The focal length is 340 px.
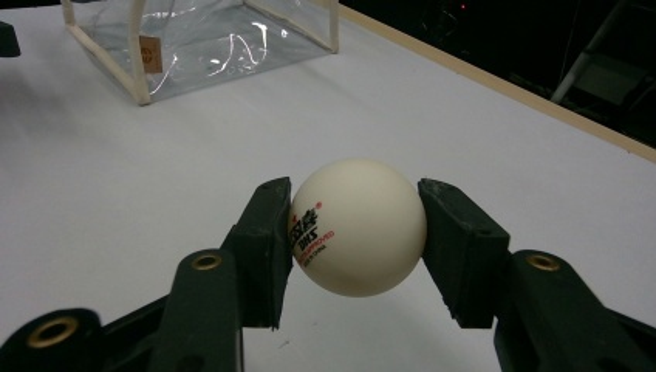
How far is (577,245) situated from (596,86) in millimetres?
1387

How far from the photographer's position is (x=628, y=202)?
288 mm

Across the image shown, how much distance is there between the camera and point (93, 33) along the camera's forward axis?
392mm

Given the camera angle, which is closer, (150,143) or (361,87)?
(150,143)

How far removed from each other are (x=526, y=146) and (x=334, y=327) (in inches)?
10.61

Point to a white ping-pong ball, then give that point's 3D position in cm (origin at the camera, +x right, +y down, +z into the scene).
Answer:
(356, 227), at (0.6, 0.9, 7.0)

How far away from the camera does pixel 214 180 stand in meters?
0.250

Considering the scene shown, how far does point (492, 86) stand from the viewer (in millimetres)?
459

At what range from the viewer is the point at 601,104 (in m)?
1.339

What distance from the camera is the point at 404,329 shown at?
185 mm

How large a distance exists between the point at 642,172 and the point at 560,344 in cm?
38.4

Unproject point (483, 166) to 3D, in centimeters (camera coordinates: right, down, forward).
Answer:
(13.9, -1.7, 30.0)

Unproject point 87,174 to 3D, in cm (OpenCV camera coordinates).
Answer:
(-17.3, -0.8, 24.0)

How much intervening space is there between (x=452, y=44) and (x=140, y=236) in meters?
2.042

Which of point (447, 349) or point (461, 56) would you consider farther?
point (461, 56)

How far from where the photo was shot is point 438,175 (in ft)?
0.929

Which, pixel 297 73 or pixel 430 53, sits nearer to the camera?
pixel 297 73

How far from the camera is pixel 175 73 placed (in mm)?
351
